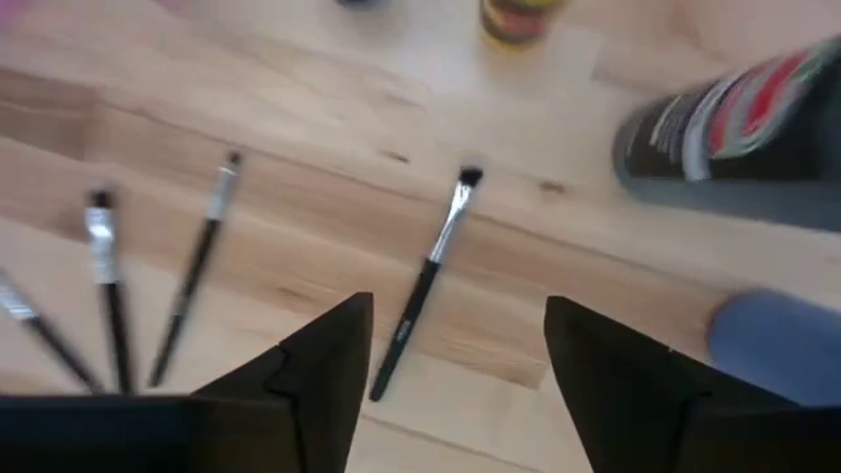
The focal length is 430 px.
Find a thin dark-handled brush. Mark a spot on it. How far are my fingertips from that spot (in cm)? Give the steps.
Where the fingertips would meet: at (463, 311), depth ≈ 10.9 cm
Thin dark-handled brush: at (423, 281), depth ≈ 22.0 cm
Forward = object depth − fingertip depth = 22.0 − 10.9 = 11.1 cm
Right of the fingertips ≈ -1.0 cm
Down from the fingertips ≈ 0.4 cm
Total distance = √(forward² + right² + down²) = √(11.1² + (-1.0)² + 0.4²) = 11.2 cm
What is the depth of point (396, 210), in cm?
21.7
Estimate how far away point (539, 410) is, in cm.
22.6
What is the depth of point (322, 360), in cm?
7.0
